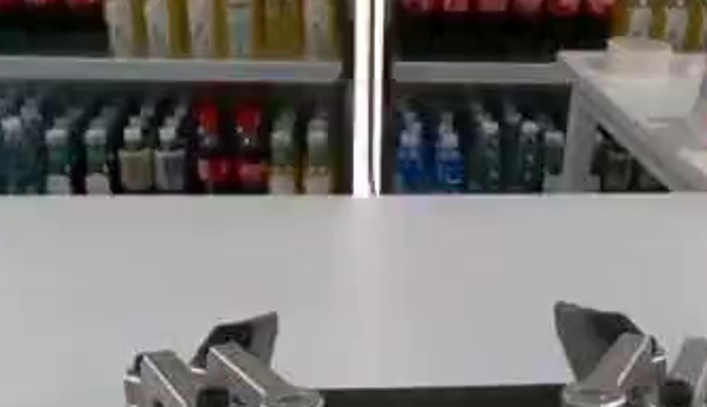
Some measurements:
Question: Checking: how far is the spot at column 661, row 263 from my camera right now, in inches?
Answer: It's 21.0 inches away.

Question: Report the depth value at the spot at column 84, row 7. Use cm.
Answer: Estimated at 130.9 centimetres.

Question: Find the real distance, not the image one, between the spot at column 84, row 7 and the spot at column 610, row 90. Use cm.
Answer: About 94.0 centimetres, straight-line.

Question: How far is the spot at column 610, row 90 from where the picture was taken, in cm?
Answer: It's 97.3 centimetres away.

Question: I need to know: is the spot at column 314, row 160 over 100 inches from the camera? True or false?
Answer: False

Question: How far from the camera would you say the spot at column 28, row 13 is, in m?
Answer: It's 1.312 metres away.

